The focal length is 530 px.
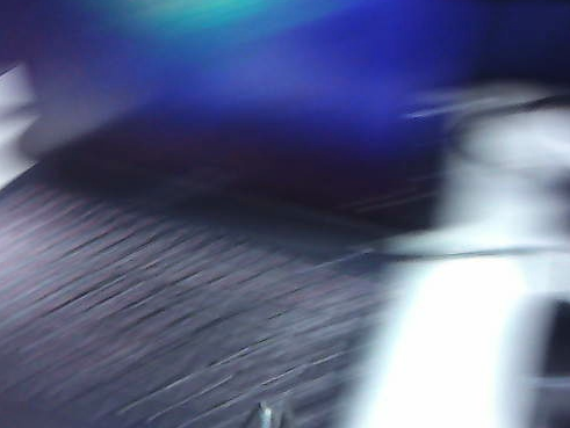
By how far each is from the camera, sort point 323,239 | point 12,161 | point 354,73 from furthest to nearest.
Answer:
point 12,161 > point 323,239 > point 354,73

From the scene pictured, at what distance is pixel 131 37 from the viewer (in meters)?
0.347

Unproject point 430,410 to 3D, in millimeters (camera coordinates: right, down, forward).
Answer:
(78, 106, 283)

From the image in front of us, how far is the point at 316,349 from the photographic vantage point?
302 millimetres

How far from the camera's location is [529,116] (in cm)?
48.9

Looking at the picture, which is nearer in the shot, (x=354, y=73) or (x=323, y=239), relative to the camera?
(x=354, y=73)

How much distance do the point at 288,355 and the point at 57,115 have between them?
26.0cm

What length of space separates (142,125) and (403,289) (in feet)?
0.703

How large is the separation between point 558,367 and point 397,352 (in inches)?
3.42

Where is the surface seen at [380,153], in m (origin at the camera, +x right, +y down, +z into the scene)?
(0.057, -0.036, 0.312)

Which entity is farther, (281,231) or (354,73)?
(281,231)

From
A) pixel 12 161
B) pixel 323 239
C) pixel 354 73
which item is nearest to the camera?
pixel 354 73

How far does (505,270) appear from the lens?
352 mm

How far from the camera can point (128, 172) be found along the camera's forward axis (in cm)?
41.3

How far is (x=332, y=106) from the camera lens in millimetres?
308

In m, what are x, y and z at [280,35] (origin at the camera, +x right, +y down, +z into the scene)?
(-0.003, -0.102, 0.300)

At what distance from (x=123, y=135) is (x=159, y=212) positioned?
0.064 metres

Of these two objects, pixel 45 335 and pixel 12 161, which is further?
pixel 12 161

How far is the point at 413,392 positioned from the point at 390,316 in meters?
0.045

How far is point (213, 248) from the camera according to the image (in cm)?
37.6

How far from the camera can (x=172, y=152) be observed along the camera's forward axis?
0.384 metres

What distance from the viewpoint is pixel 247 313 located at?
32.7cm

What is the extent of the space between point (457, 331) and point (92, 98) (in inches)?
11.72
